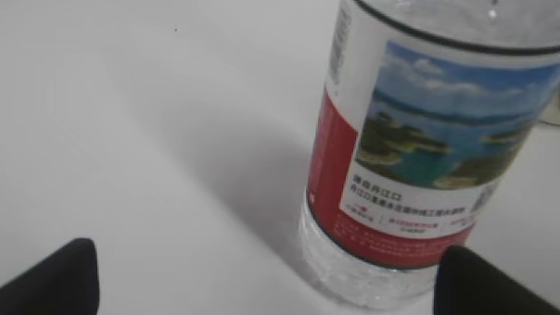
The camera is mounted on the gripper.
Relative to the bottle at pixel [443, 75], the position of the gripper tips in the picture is lower.
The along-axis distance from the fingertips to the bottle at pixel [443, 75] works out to 0.9 cm.
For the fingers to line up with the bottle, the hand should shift 4.0 cm right.
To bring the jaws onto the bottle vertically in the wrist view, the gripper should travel 5.2 cm up.
